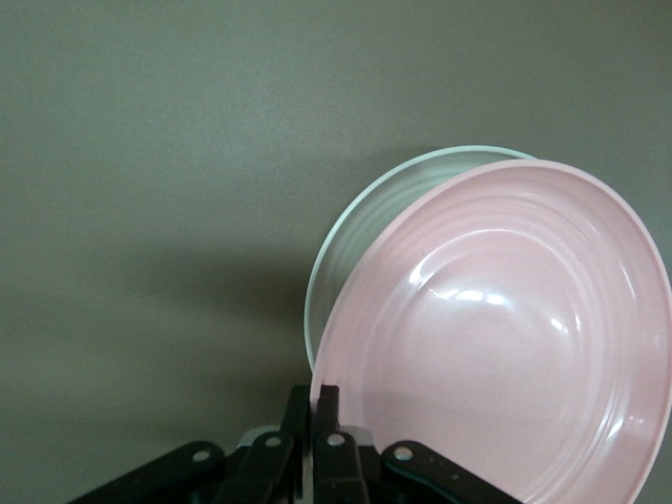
[INFO] range to pixel x=106, y=170: 22 centimeters
[INFO] pixel x=131, y=355 to pixel x=97, y=200 dist: 9 centimeters
[INFO] estimated 3D distance, pixel x=106, y=170 to pixel x=642, y=296: 28 centimeters
[INFO] sensor-to-pixel x=642, y=296 distance: 18 centimeters
